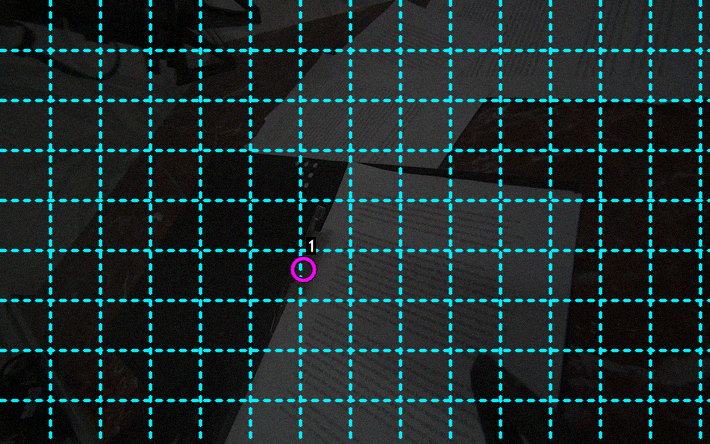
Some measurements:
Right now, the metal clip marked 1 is 15.8 cm from the gripper tips.
